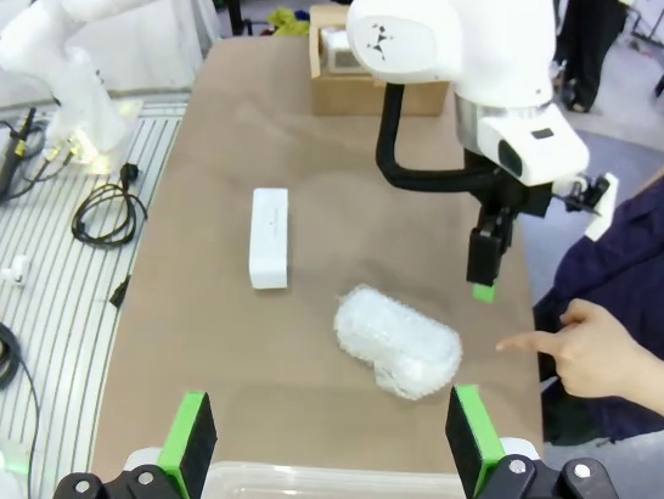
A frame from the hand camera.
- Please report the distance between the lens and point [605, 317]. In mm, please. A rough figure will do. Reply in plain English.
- The estimated depth of point [605, 317] from the camera is 408 mm.
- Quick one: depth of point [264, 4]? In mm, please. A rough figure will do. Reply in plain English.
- Seen from the camera, point [264, 4] lies at a depth of 2547 mm.
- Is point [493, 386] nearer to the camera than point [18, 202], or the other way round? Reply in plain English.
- In the comparison between point [18, 202] and point [493, 386], the closer to the camera is point [493, 386].
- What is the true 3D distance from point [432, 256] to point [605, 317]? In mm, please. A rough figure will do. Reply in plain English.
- The real-world distance between point [432, 256] and point [605, 317] is approximately 283 mm.
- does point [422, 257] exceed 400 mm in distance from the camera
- Yes
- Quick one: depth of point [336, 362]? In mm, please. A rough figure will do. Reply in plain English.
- The z-distance from the camera to point [336, 362] is 562 mm.
